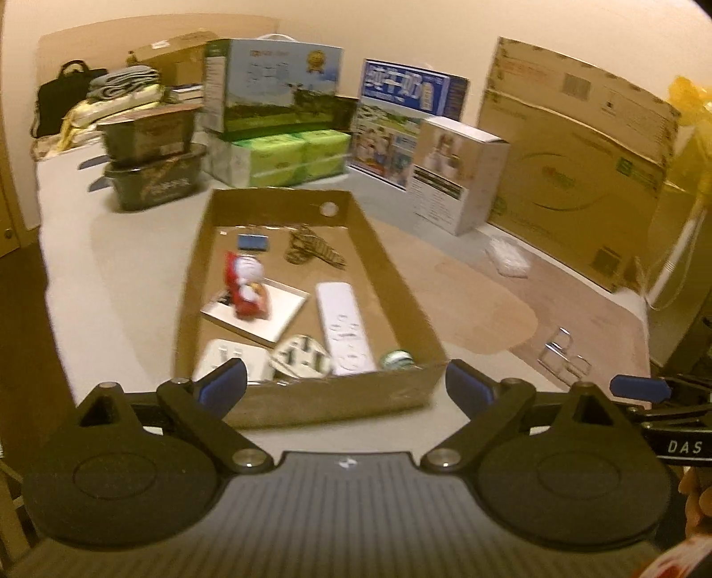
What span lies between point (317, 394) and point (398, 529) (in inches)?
7.78

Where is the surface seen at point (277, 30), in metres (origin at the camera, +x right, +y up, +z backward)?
(-0.414, 1.476, -1.505)

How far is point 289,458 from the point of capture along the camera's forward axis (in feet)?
0.20

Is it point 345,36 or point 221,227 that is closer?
point 221,227

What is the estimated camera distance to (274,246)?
18.07 inches

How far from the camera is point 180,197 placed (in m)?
0.55

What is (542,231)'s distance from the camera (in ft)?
1.89

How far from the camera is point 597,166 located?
1.465ft

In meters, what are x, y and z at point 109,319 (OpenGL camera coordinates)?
(-0.271, -0.043, -0.306)

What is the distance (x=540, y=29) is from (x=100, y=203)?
4.516ft

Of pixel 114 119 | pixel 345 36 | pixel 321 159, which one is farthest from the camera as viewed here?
pixel 345 36

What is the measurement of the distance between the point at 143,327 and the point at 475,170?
0.53m

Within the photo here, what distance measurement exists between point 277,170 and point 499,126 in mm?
441

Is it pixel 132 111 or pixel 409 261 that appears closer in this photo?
pixel 409 261

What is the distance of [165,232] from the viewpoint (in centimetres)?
45.7

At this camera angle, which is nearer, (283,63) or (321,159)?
(283,63)

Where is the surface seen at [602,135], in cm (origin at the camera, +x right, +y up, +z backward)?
(45.0, 25.9, -41.6)

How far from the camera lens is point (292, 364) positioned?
28.3 cm

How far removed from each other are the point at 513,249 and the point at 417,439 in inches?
15.52

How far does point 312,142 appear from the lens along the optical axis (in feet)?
2.04

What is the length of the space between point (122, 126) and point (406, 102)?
54.4 centimetres

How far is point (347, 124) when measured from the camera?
0.76 meters

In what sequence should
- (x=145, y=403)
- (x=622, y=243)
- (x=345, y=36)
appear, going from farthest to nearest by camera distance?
(x=345, y=36), (x=622, y=243), (x=145, y=403)
